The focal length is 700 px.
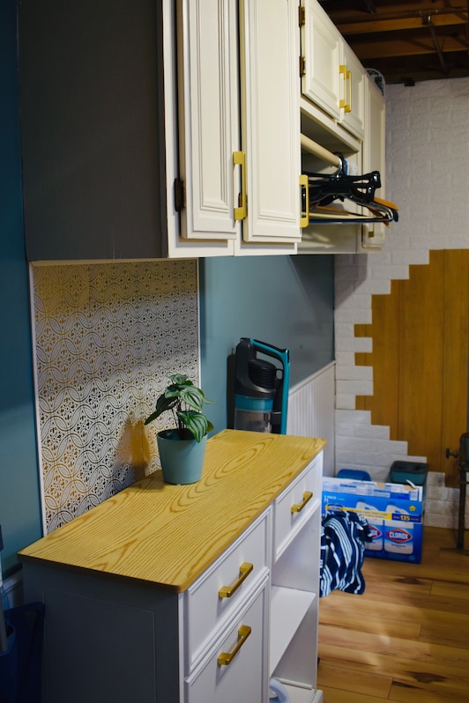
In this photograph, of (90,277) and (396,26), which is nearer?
(90,277)

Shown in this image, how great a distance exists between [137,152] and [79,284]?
15.0 inches

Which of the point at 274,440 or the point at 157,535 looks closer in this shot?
the point at 157,535

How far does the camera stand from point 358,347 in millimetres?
4056

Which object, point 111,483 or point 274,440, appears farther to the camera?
point 274,440

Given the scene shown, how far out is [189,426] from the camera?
1.67 metres

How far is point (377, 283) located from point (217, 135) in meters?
2.66

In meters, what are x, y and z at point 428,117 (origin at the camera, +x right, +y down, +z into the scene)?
(1.06, -1.28, 3.76)

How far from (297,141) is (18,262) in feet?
2.92

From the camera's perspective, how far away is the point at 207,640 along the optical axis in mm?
1378

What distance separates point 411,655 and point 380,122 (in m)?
2.26

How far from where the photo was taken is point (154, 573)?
4.20 feet

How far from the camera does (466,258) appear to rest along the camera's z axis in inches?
149

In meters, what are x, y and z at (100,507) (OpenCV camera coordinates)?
(-0.31, 0.36, 1.61)

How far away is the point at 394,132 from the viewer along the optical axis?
151 inches

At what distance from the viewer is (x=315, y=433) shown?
11.9ft

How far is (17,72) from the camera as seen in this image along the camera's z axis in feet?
4.52

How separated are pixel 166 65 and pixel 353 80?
156 cm

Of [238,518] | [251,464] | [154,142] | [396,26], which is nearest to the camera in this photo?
[154,142]

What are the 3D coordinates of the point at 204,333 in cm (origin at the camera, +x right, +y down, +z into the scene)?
(-9, -6, 225)

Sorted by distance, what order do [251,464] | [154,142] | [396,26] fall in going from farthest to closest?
1. [396,26]
2. [251,464]
3. [154,142]

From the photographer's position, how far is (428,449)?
398cm

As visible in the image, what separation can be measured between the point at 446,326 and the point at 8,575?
9.80ft
